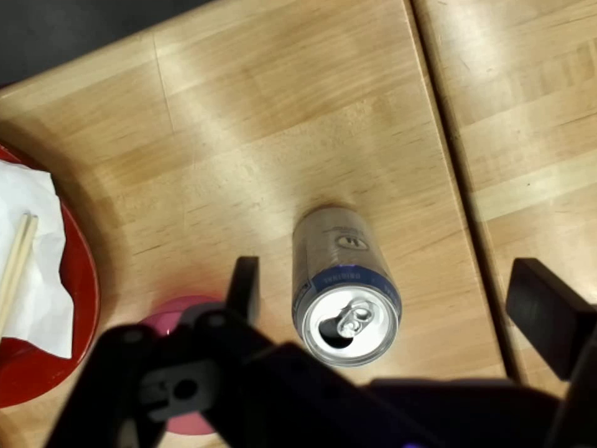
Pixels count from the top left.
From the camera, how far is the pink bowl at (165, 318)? 38.2cm
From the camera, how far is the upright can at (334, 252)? 27.7cm
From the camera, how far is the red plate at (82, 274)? 35.1cm
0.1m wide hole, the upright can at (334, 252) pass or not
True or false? true
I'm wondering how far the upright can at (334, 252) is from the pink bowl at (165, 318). 18.1cm
